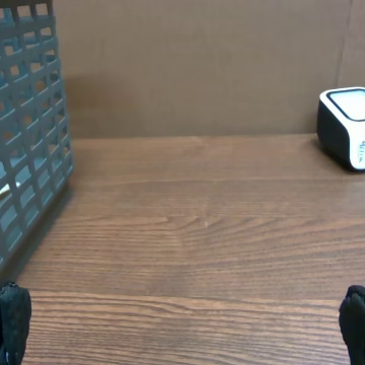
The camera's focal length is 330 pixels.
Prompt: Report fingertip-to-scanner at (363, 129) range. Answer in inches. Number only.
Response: 17.1

